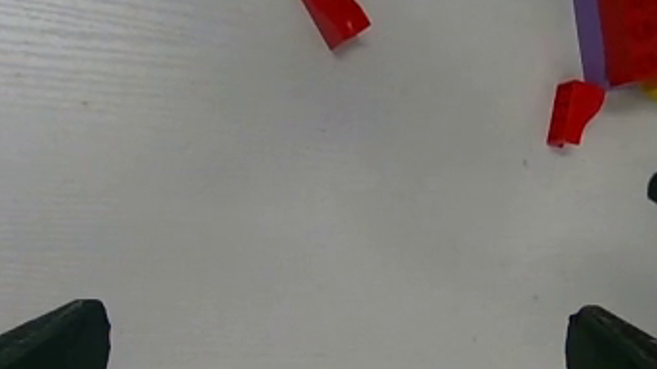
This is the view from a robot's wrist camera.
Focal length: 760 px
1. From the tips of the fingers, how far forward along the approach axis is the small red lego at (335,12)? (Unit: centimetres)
20.4 centimeters
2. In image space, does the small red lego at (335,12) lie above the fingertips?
yes
